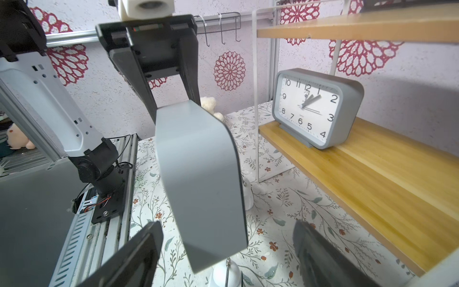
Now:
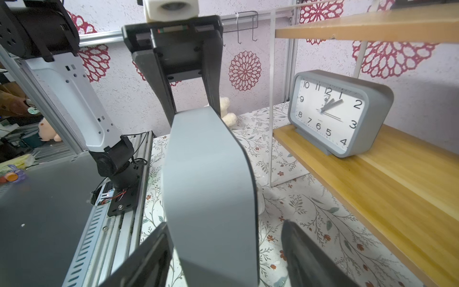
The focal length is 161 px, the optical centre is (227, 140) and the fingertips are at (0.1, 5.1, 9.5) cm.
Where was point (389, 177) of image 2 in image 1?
[363, 165]
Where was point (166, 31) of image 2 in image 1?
[142, 30]
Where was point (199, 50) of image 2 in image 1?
[175, 47]
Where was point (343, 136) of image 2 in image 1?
[322, 129]
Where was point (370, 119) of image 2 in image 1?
[345, 112]
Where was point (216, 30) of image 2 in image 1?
[191, 28]
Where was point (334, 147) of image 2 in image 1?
[315, 140]
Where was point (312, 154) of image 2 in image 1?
[295, 147]
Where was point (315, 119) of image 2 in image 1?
[297, 115]
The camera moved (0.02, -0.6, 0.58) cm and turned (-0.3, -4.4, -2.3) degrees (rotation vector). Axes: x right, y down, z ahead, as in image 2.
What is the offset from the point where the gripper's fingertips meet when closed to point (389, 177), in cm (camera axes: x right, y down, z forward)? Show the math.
Match in image 1: (363, 165)
Lens distortion: small
Corrected for the turn = (363, 165) rotated by (0.3, 4.4, 2.3) degrees = (384, 172)
Shift in x = 384 - 389 = -5 px, too small to triangulate
Depth ~ 21.8 cm
Right of the camera ~ 22.0 cm
Down from the camera ~ 4.7 cm
From the fingertips = (right, down, depth) - fingertips = (22.0, 4.7, 21.8) - (0.1, 5.1, 9.5) = (21.9, -0.4, 12.3) cm
Between the fingers? no
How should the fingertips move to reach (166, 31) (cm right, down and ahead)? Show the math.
Match in image 1: (142, 30)
Lens distortion: small
Corrected for the turn = (142, 30) rotated by (0.3, 4.4, 2.3) degrees = (161, 30)
Shift in x = 161 - 166 = -5 px, too small to triangulate
Depth ~ 15.2 cm
Right of the camera ~ -5.8 cm
Down from the camera ~ -9.6 cm
From the fingertips = (right, down, depth) - fingertips = (-5.8, -9.6, 15.2) - (0.1, 5.1, 9.5) = (-5.9, -14.7, 5.7) cm
Between the fingers? no
